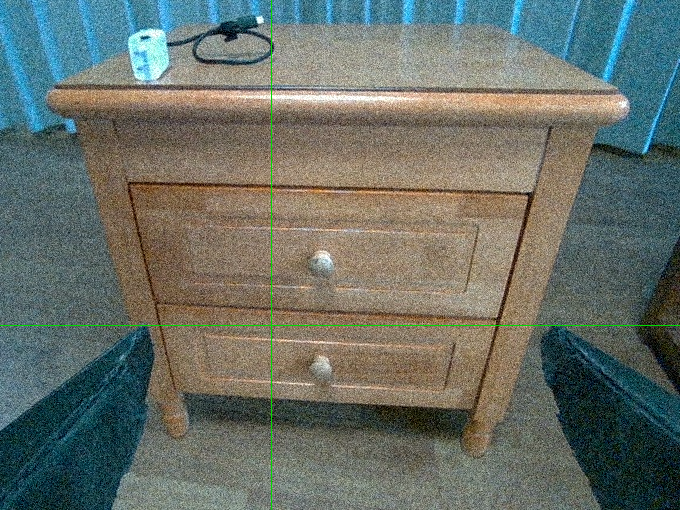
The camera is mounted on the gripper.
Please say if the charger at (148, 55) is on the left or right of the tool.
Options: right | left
left
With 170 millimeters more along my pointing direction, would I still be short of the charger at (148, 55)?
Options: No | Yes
Yes
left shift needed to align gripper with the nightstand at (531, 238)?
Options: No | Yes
No
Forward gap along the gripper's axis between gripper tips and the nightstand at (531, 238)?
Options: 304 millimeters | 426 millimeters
304 millimeters
